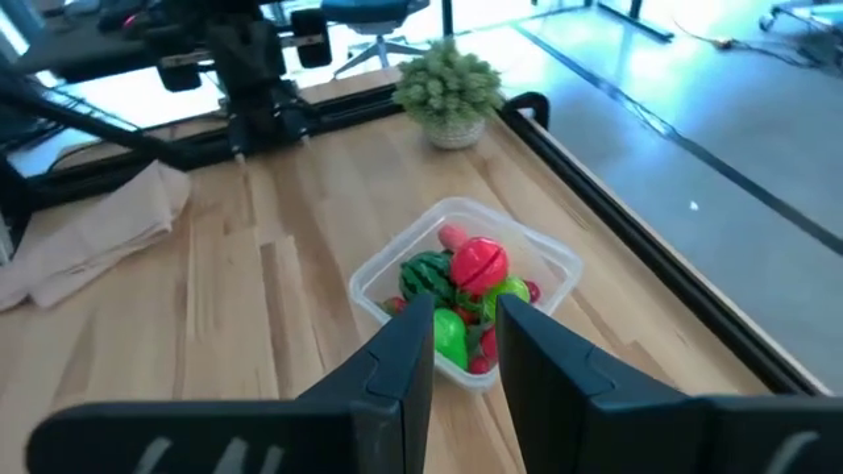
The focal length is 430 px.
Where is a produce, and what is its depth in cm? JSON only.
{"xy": [468, 278], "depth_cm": 40.2}
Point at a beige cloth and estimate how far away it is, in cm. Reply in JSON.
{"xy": [92, 229], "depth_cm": 54.6}
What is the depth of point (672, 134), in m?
2.24
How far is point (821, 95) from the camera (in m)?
2.38
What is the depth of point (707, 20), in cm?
315.1
